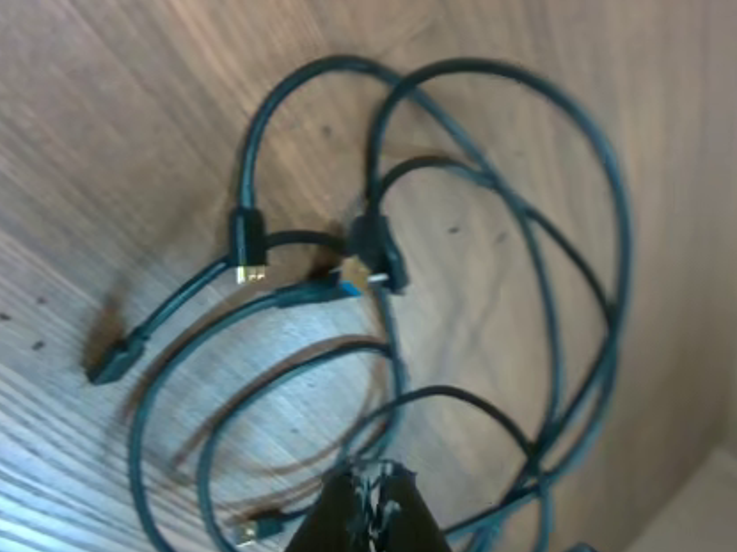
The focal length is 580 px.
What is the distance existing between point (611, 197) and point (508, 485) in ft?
0.911

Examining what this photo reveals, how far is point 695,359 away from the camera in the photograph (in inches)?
25.73

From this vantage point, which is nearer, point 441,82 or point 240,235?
point 240,235

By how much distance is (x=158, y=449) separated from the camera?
271mm

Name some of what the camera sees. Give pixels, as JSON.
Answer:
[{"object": "cables", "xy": [373, 249]}]

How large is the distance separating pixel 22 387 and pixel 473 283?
9.38 inches

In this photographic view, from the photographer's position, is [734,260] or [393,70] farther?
[734,260]

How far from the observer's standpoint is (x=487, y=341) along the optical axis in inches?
15.32

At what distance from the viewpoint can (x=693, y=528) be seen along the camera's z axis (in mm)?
891

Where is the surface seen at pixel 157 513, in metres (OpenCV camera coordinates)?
(-0.106, 0.120, 0.289)

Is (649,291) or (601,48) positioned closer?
(601,48)

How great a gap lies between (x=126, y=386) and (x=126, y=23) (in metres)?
0.143

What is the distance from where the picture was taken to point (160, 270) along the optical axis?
23.1 centimetres

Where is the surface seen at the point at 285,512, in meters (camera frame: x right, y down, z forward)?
(-0.050, 0.143, 0.347)

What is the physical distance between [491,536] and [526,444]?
11.5 centimetres

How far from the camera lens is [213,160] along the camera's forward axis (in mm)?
223

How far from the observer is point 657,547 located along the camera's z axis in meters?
0.893

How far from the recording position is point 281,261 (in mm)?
262
